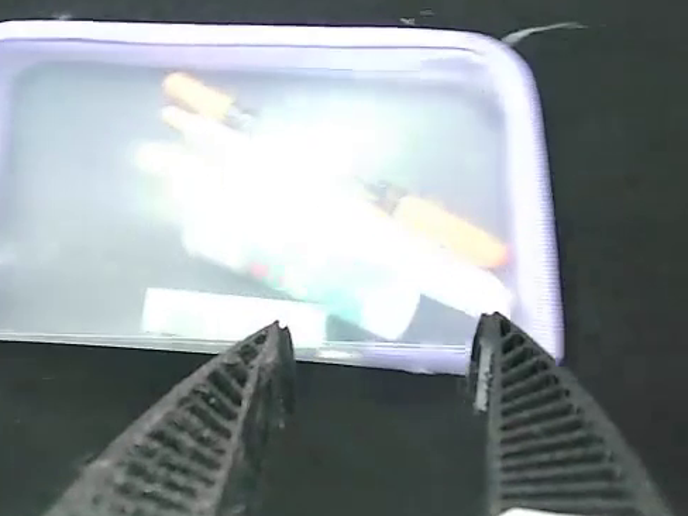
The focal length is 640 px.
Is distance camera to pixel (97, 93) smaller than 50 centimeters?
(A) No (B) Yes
B

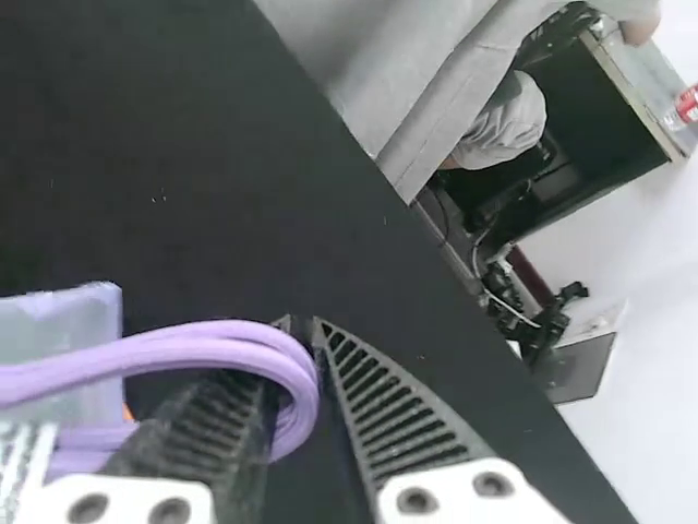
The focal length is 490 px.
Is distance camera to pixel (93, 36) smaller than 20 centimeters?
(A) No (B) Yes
A

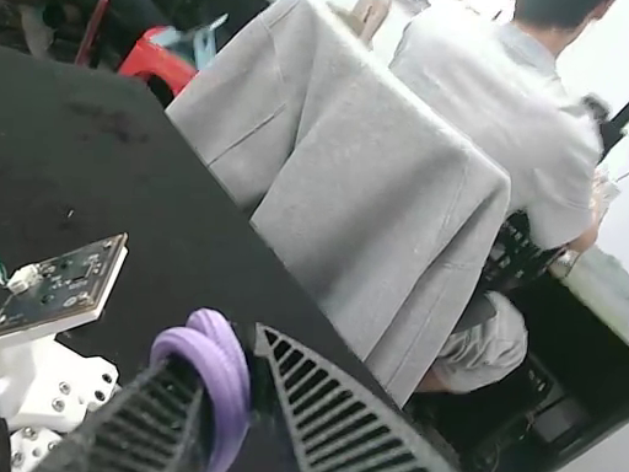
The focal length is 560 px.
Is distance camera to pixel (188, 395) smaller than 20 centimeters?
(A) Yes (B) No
A

